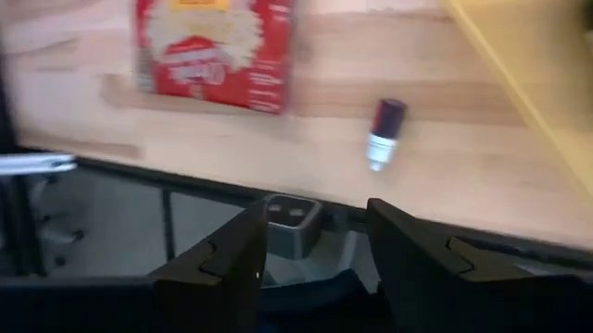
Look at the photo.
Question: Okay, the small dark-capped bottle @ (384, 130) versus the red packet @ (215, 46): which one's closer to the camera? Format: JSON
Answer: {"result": "small dark-capped bottle"}

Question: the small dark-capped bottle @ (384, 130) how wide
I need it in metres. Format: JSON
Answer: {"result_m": 0.019}

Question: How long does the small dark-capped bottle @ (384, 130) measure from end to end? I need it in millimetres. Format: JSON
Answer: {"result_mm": 49}

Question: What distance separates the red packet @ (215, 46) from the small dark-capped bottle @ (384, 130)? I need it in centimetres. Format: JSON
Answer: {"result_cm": 14.4}

